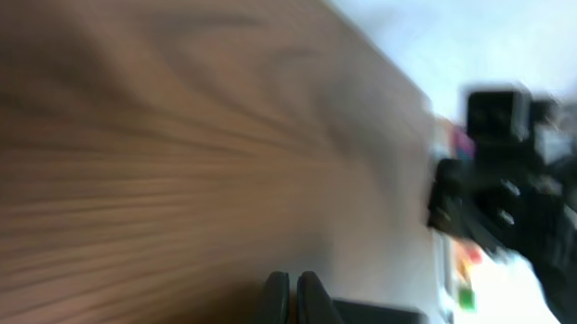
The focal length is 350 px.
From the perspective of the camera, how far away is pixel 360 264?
413mm

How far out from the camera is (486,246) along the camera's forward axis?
24.5cm

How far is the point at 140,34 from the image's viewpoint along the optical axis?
16.9cm

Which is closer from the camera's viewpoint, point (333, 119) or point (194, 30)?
point (194, 30)

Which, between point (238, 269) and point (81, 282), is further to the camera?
point (238, 269)

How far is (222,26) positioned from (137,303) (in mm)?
166

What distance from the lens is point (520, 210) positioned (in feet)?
0.833

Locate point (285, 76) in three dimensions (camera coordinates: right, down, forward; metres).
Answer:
(-0.002, -0.070, 0.291)

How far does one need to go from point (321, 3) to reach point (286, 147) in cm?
17.8

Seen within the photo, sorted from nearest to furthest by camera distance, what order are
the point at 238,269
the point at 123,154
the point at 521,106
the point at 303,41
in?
the point at 123,154, the point at 238,269, the point at 521,106, the point at 303,41

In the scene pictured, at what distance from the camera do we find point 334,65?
388 mm

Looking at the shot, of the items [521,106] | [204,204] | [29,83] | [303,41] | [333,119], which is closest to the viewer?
[29,83]

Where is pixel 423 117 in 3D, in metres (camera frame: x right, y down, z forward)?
(0.347, -0.114, 0.900)

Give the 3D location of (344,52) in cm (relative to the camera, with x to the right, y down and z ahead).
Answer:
(6.6, -13.0, 41.9)

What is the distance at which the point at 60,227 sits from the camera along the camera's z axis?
13.1 centimetres

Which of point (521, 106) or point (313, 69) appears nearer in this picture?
point (521, 106)

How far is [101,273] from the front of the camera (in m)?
0.143

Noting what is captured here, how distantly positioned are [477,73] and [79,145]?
28.56 inches

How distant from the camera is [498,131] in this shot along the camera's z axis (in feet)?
0.908

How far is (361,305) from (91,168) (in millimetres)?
191

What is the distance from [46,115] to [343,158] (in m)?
0.302

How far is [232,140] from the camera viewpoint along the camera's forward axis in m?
0.224

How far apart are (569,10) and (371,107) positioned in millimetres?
350
